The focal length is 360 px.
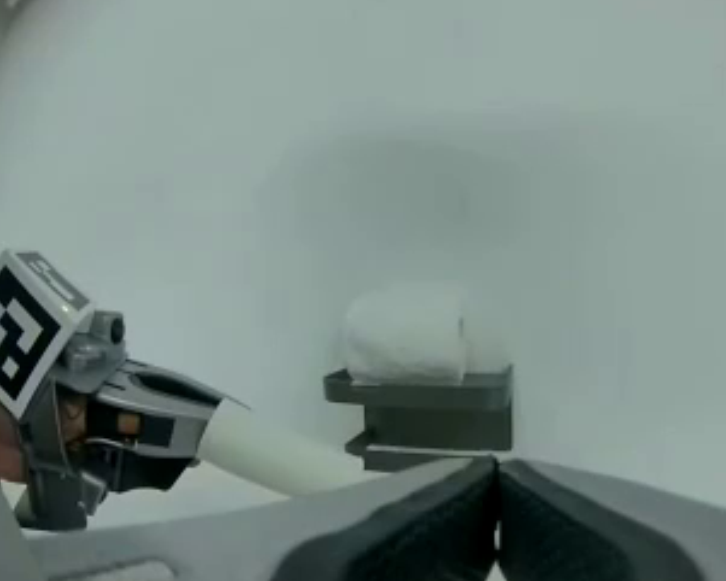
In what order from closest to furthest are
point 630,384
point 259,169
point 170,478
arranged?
point 170,478, point 630,384, point 259,169

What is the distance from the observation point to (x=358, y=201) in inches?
17.40

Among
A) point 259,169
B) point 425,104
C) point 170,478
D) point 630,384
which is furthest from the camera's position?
point 259,169

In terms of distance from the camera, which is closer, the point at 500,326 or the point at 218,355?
the point at 500,326

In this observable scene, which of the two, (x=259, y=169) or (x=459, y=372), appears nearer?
(x=459, y=372)

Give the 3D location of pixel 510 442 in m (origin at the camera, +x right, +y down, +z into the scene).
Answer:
(0.151, 0.169, 0.355)

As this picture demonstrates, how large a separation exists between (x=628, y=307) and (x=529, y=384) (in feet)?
0.446

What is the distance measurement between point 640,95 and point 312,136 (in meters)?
0.411

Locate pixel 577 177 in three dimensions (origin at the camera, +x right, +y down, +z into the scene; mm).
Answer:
(224, -125, 332)

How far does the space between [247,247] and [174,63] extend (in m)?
0.418

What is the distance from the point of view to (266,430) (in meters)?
0.233

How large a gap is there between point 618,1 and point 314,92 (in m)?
0.422

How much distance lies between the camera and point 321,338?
0.457 meters

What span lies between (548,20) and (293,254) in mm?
439

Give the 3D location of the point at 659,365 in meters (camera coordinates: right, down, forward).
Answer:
(0.300, 0.083, 0.289)

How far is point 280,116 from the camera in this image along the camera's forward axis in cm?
49.7

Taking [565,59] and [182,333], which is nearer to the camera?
[565,59]

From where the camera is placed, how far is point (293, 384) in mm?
474

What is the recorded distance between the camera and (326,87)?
0.469 m

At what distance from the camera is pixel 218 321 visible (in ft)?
1.733

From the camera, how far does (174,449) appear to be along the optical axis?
22.7 centimetres

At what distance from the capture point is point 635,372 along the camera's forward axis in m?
0.301

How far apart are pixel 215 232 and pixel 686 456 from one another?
664mm
